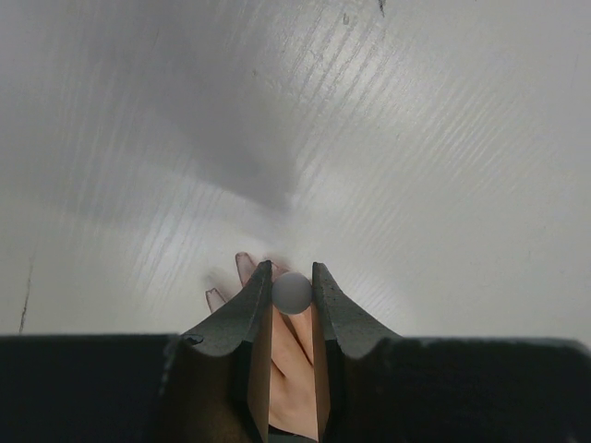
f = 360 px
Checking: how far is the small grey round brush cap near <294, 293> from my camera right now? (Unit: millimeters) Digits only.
125
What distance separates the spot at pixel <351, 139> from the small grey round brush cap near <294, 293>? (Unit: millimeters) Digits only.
67
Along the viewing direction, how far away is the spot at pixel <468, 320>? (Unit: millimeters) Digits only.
247
